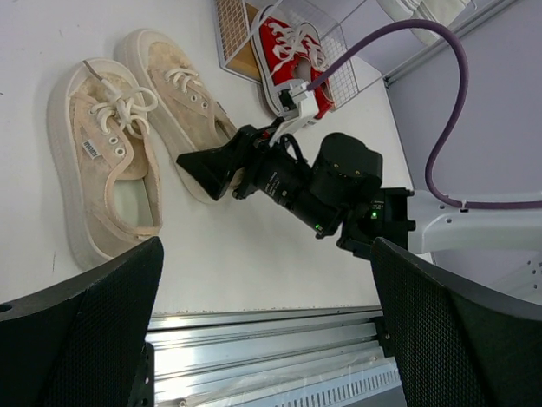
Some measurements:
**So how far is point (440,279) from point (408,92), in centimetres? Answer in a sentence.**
Between point (440,279) and point (408,92), the distance is 112.8 centimetres.

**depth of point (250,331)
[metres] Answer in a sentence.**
The range from the camera to point (250,331) is 0.445 metres.

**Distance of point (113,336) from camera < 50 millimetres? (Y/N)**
N

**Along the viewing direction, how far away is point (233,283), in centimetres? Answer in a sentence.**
In camera coordinates, point (233,283) has a depth of 45.4 centimetres.

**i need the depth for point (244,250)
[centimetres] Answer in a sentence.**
The z-distance from the camera to point (244,250) is 48.5 centimetres.

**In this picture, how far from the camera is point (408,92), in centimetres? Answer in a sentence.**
Along the camera's viewing axis, point (408,92) is 108.1 centimetres out.

